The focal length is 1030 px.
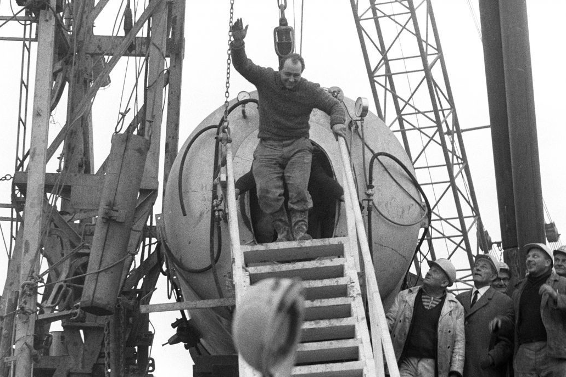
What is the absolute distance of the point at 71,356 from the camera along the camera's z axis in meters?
12.8

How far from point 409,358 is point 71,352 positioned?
18.0 feet

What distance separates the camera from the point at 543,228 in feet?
40.1

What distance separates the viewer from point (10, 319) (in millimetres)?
12020

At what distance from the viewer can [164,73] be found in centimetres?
1405

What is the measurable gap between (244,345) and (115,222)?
882cm

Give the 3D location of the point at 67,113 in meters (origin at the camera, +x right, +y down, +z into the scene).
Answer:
(-2.90, -1.00, 13.81)

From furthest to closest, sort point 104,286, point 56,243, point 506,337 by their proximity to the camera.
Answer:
point 56,243, point 104,286, point 506,337

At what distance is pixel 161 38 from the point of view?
13903 mm

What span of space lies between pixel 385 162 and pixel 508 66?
310 centimetres

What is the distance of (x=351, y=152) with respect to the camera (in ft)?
33.5

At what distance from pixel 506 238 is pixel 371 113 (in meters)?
2.77

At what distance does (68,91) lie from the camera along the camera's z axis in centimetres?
1359

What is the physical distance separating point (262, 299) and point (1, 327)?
33.9 feet

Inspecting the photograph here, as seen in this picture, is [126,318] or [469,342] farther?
[126,318]

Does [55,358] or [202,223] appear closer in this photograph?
[202,223]

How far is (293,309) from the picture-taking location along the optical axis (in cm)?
302

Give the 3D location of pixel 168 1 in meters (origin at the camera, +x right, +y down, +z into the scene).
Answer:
(-1.51, -2.47, 13.55)

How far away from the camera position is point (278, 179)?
9172 mm

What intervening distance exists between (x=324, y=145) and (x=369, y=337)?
2.79 meters

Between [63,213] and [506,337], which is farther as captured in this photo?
[63,213]

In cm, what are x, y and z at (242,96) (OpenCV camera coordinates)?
(-41, -93, 1042)

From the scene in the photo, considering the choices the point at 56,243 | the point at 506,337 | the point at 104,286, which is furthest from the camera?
the point at 56,243
